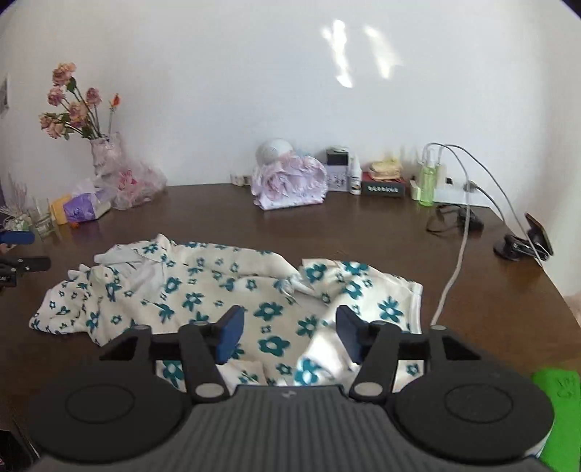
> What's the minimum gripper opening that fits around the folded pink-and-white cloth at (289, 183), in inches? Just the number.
4.5
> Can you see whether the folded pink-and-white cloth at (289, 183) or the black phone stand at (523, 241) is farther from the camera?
folded pink-and-white cloth
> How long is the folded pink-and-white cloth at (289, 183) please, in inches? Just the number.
6.3
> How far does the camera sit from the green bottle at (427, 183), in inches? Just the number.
21.2
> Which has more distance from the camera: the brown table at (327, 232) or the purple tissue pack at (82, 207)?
purple tissue pack
